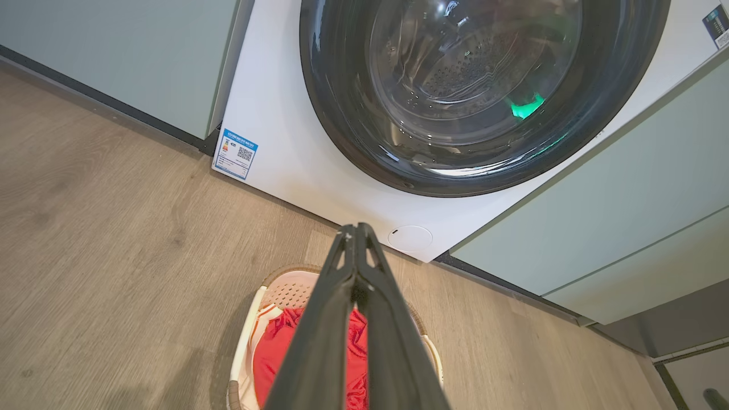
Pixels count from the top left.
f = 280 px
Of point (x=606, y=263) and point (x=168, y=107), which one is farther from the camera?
point (x=606, y=263)
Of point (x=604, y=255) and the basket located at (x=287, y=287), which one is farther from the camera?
point (x=604, y=255)
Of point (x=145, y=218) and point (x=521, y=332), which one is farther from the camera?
point (x=521, y=332)
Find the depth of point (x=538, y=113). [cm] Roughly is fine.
approx. 45 centimeters
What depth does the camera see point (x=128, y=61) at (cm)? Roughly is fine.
approx. 46 centimeters
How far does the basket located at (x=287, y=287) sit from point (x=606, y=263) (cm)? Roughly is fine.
approx. 88 centimeters
